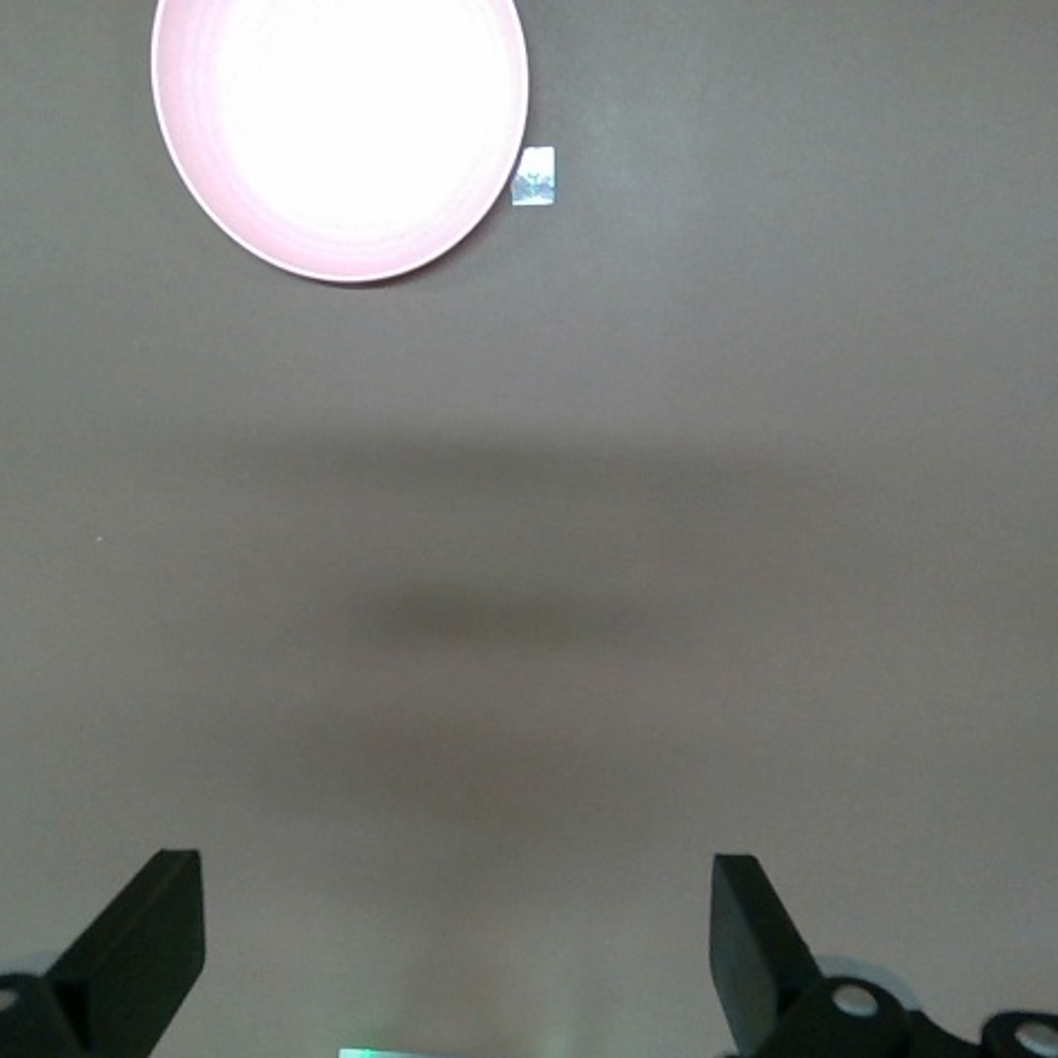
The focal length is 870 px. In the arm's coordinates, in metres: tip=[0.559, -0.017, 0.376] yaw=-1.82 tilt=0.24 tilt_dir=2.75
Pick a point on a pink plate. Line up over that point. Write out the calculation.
Pink plate: pixel (346, 132)
Going straight down, the gripper lands at: (516, 448)
Error right in the image ~ -0.090 m
Error up in the image ~ 0.178 m
Image right, in the arm's axes = (cos(yaw), sin(yaw)) = (cos(-1.82), sin(-1.82)) = (-0.247, -0.969)
Image up, in the arm's axes = (-sin(yaw), cos(yaw)) = (0.969, -0.247)
Move = error right * image right + error up * image up = -0.090 * (-0.247, -0.969) + 0.178 * (0.969, -0.247) = (0.195, 0.043) m
Goal = tip + move = (0.559, -0.017) + (0.195, 0.043) = (0.754, 0.026) m
Length of the move = sqrt(0.195**2 + 0.043**2) = 0.200 m
Lined up already (within 0.02 m)? 0.200 >= 0.02, so no
